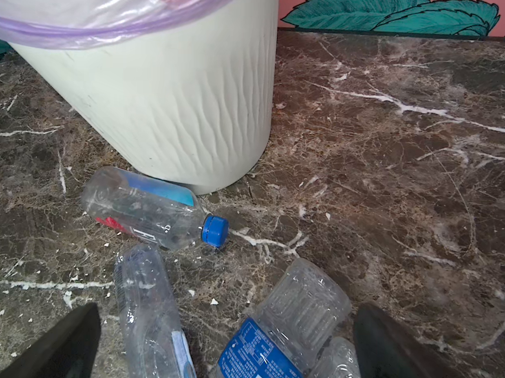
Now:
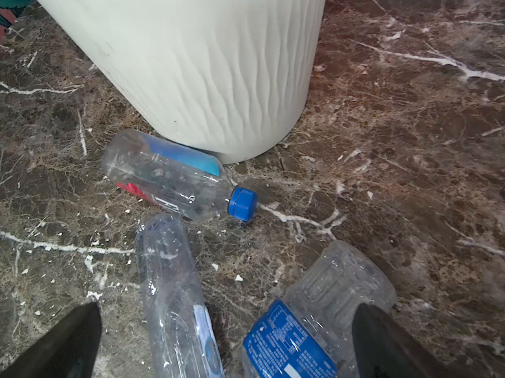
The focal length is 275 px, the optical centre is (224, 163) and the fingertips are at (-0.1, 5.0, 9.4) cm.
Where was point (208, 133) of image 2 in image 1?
[181, 168]
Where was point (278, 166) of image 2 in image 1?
[247, 194]
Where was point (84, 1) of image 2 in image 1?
[71, 67]
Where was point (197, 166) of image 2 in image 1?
[172, 198]
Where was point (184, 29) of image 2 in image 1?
[155, 85]
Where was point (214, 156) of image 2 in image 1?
[187, 188]
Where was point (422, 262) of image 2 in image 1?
[375, 274]
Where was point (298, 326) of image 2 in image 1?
[265, 338]
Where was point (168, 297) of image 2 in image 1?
[147, 326]
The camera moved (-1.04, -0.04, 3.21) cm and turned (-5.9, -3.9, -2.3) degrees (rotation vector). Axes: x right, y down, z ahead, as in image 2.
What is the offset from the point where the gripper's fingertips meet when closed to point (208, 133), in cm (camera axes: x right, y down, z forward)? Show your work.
Match in image 1: (181, 168)
Lens distortion: small
Without the rotation = (181, 168) rotated by (5.9, 3.9, 2.3) degrees = (200, 138)
Parallax in x = 200 − 208 = -8 px, too small to triangulate
Depth ≈ 27.7 cm
Right of the camera ≈ -1.6 cm
Down from the camera ≈ -2.8 cm
From the fingertips = (right, down, depth) − fingertips = (-1.6, -2.8, 27.7) − (-0.1, 5.0, 9.4) = (-1.5, -7.8, 18.3) cm
Between the fingers? no
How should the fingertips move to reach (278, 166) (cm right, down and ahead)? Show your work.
Match in image 1: (247, 194)
Lens distortion: small
Without the rotation = (247, 194) rotated by (5.9, 3.9, 2.3) degrees = (265, 167)
Parallax in x = 265 − 278 = -13 px
Pixels from centre = 265 − 224 = 41 px
Depth = (focal length × move right − pixels from centre × move ahead) ÷ parallax = (275 × (-1.04) − 41 × 3.21) ÷ (-13) = (-286 − 131.61) ÷ (-13) = -417.61 ÷ (-13) = 32.1 cm
Right of the camera = (x − centre x) × depth ÷ focal length = (278 − 224) × 32.1 ÷ 275 = 6.3 cm
Down from the camera = (y − centre y) × depth ÷ focal length = (166 − 163) × 32.1 ÷ 275 = 0.4 cm
From the fingertips = (right, down, depth) − fingertips = (6.3, 0.4, 32.1) − (-0.1, 5.0, 9.4) = (6.4, -4.6, 22.7) cm
Between the fingers? no
